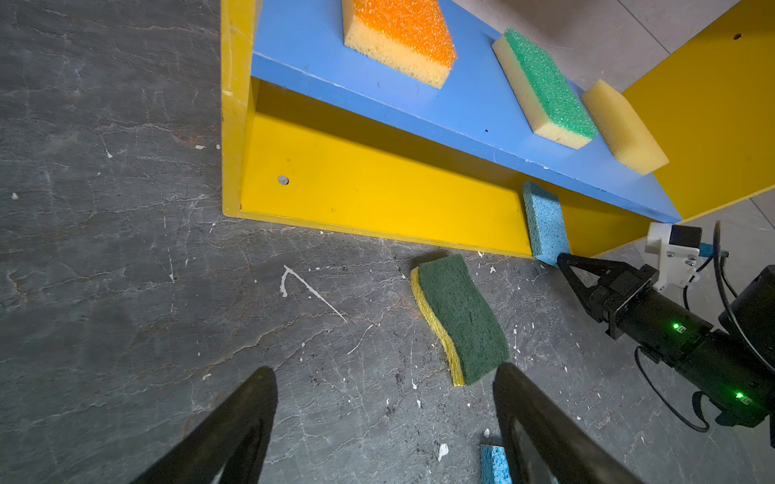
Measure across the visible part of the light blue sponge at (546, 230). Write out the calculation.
True span: about 13.0 cm
Endpoints: (537, 185), (554, 266)
Span in the image = sqrt((554 - 537)^2 + (266 - 185)^2) = 83 px
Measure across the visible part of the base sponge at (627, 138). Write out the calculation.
True span: about 12.0 cm
Endpoints: (592, 86), (650, 171)
Span in the image = sqrt((650 - 592)^2 + (171 - 86)^2) = 103 px
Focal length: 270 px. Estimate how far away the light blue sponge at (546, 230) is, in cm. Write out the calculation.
Distance = focal length * true span / span in the image = 270 * 13.0 / 83 = 42.3 cm
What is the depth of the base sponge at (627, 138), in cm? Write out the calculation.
Distance = focal length * true span / span in the image = 270 * 12.0 / 103 = 31.5 cm
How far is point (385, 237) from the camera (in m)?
0.29
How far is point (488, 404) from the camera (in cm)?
26.5
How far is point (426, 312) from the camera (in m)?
0.27
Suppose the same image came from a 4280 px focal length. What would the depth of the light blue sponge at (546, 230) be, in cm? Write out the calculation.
Distance = focal length * true span / span in the image = 4280 * 13.0 / 83 = 670.4 cm
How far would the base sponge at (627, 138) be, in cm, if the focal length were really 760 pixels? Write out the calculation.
Distance = focal length * true span / span in the image = 760 * 12.0 / 103 = 88.5 cm
